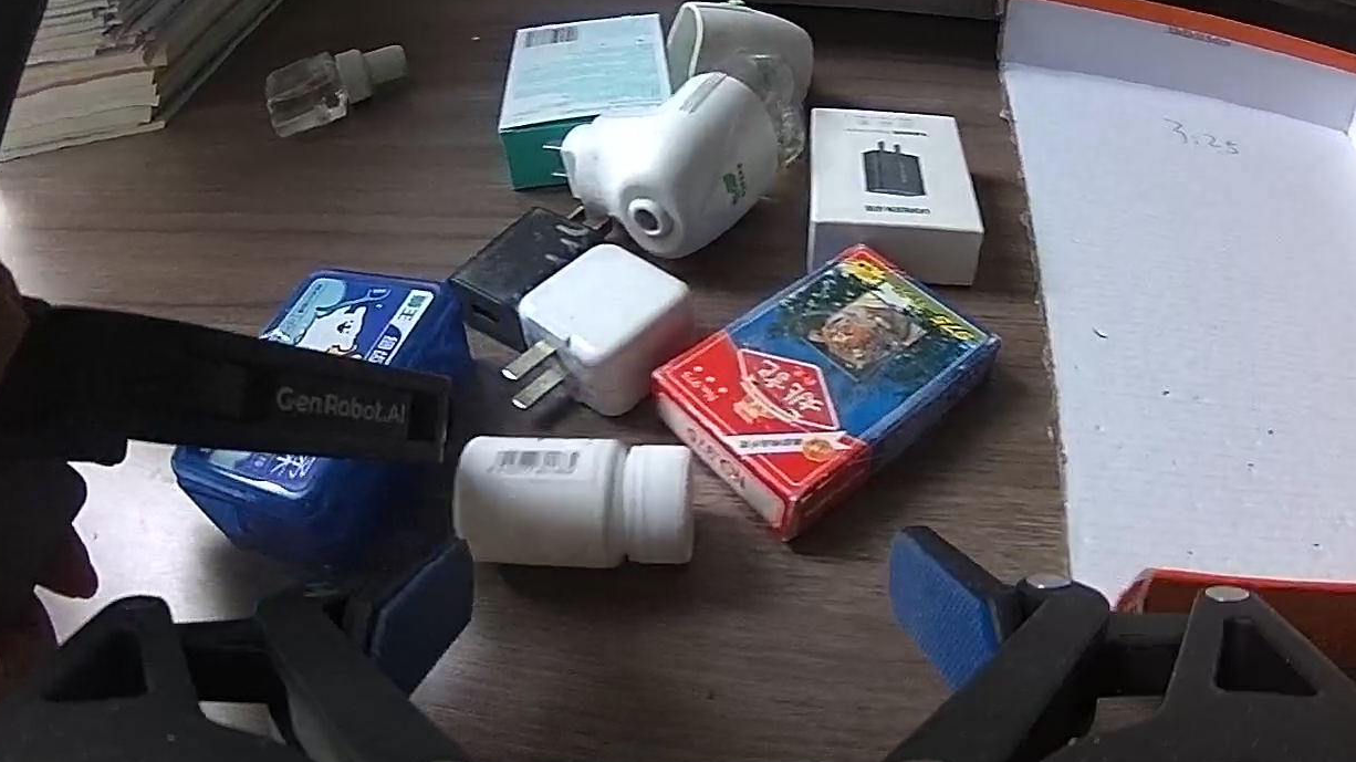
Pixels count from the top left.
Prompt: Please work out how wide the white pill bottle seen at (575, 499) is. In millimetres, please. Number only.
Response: 31

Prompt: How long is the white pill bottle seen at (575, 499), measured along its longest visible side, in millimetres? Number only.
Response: 57

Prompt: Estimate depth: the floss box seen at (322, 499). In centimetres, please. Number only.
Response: 18.7

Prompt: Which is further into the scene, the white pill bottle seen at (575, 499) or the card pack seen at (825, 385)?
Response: card pack

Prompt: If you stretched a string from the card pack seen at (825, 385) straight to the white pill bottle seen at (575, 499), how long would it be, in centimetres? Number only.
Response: 7.8

